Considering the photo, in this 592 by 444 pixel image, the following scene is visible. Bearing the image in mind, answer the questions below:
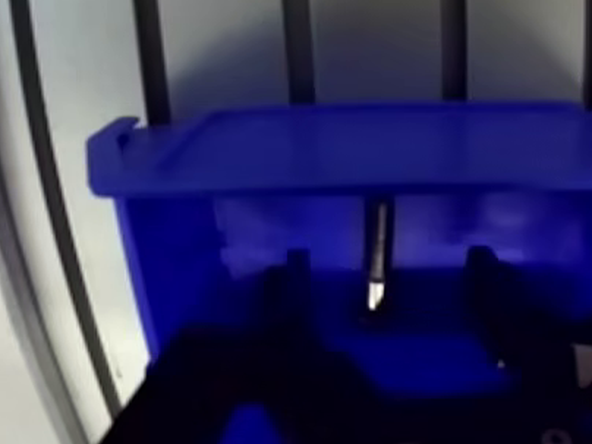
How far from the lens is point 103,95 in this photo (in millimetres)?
185

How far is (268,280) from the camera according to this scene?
0.163 meters

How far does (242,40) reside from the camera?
6.84 inches

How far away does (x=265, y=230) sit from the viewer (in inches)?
7.83

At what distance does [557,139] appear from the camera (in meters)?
0.132

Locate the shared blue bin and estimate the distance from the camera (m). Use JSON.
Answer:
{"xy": [405, 150], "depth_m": 0.129}

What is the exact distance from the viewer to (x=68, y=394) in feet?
0.824

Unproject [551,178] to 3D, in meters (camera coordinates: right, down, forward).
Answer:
(0.052, -0.009, 0.106)

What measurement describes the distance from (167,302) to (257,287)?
39mm

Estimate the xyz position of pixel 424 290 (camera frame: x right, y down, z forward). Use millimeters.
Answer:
(47, 25, 201)

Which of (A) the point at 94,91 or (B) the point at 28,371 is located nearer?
(A) the point at 94,91

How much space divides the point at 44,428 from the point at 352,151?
0.725ft

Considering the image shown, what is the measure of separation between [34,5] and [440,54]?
140 millimetres

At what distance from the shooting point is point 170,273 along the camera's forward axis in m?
0.179

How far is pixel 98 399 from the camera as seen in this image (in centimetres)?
25.0

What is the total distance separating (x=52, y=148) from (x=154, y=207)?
2.62 inches

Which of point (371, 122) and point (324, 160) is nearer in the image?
point (324, 160)

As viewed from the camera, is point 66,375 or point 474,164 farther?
point 66,375
